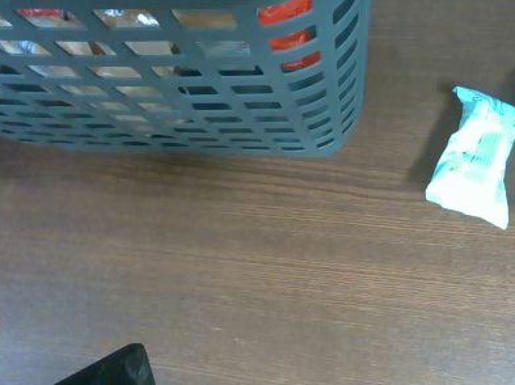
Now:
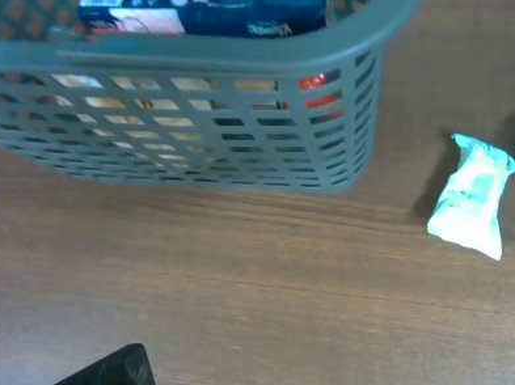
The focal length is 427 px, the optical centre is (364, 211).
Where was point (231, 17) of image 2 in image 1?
out of view
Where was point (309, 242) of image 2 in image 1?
[295, 212]
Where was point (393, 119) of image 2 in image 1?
[387, 72]
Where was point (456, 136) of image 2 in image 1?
[458, 90]
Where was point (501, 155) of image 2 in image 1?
[508, 110]
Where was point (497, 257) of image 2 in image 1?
[503, 226]
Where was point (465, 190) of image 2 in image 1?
[468, 151]
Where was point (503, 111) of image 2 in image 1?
[511, 61]
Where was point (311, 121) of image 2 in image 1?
[282, 68]
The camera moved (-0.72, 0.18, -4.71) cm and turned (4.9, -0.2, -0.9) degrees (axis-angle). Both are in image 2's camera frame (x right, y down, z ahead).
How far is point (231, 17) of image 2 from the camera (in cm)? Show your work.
Match in image 1: out of view, so can't triangulate
Depth by eye ~ 44.3 cm
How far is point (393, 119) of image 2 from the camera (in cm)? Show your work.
Match in image 1: (387, 72)
Lens distortion: small
Without the rotation = (387, 72) rotated by (-4.9, 0.2, 0.9) degrees = (390, 112)
Disparity in y = 112 - 119 = -7 px, too small to triangulate
Depth by eye ~ 49.9 cm
